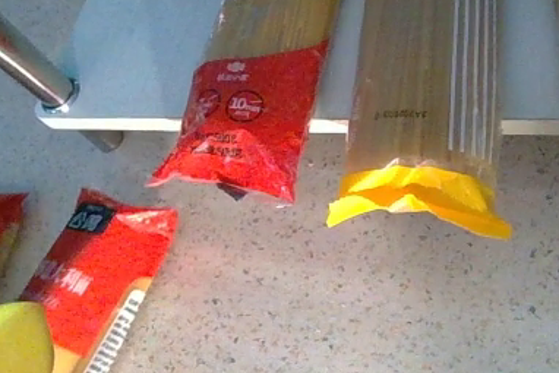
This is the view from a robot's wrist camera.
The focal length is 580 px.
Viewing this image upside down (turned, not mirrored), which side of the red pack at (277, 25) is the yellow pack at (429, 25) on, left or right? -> left
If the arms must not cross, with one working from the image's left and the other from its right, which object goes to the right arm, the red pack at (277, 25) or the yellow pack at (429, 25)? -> the yellow pack
